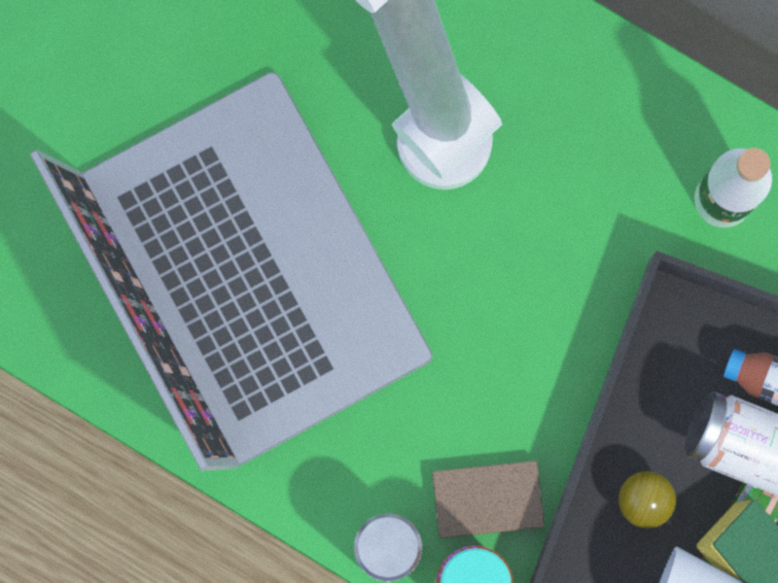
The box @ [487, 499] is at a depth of 2.70 m.
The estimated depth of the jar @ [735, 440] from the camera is 2.61 m.
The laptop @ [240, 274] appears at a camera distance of 2.74 m.
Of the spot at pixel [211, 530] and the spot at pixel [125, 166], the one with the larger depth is the spot at pixel [211, 530].
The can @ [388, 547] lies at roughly 2.60 m from the camera.
